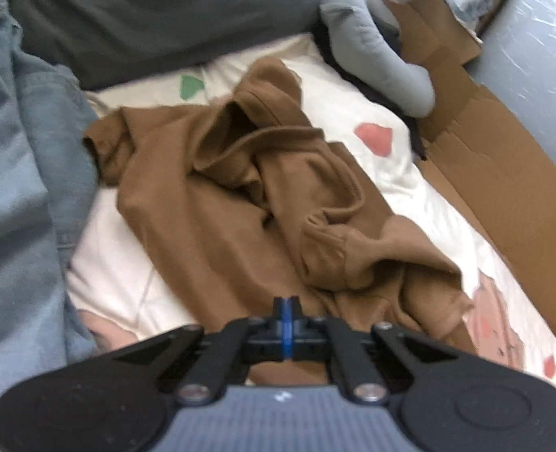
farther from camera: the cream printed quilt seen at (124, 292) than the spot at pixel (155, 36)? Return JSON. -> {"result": false}
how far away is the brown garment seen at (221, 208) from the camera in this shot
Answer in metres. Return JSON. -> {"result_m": 0.234}
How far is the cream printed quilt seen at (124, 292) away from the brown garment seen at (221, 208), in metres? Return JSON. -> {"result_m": 0.100}
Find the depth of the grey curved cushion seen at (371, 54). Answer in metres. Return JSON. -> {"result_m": 0.385}
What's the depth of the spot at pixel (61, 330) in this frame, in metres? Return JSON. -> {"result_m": 0.141}
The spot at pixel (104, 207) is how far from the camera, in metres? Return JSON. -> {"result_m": 0.223}
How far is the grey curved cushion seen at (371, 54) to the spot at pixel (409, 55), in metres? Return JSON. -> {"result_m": 0.218}
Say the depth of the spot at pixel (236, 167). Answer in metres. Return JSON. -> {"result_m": 0.232}
